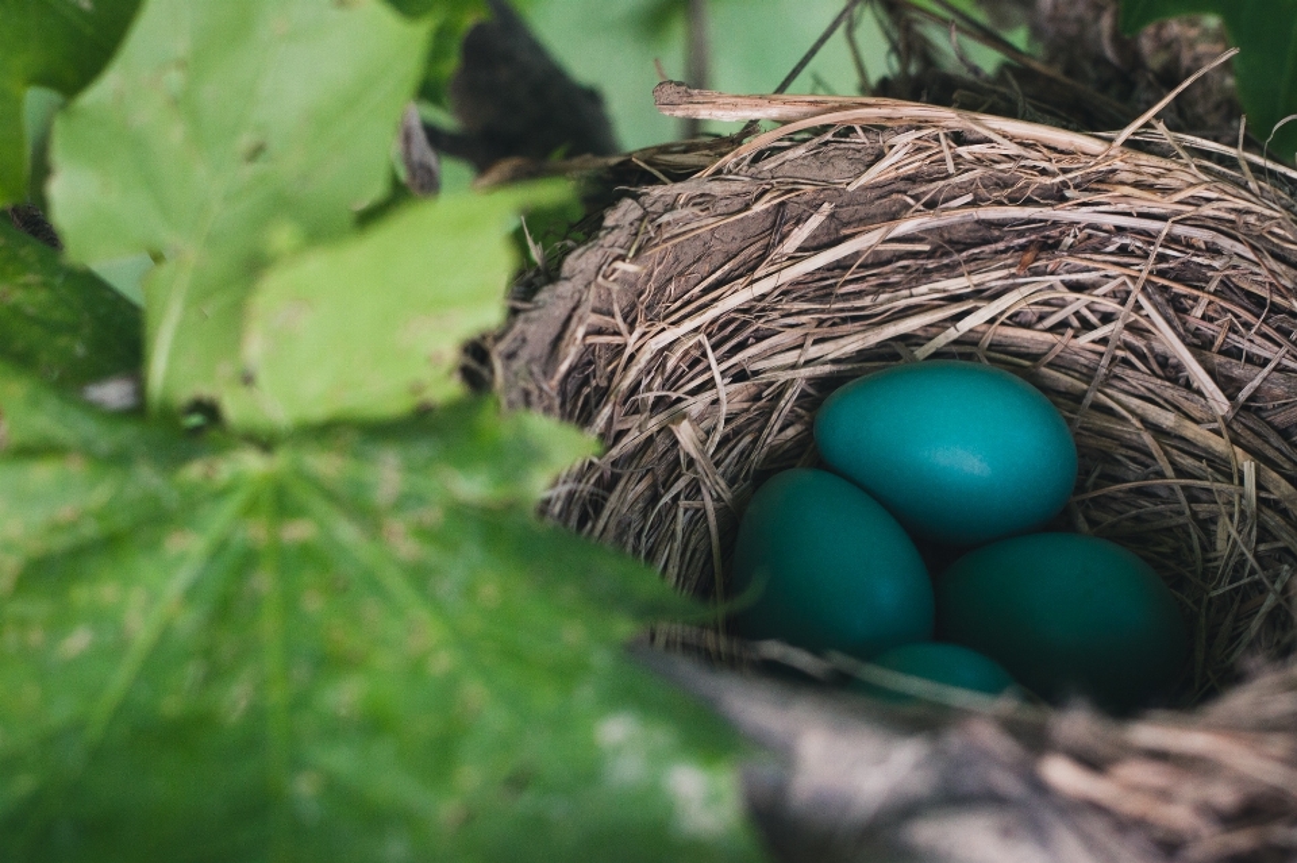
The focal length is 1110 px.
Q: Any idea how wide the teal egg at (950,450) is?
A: 23 millimeters
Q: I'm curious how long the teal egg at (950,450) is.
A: 33 millimeters
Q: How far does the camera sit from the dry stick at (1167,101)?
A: 132 millimeters
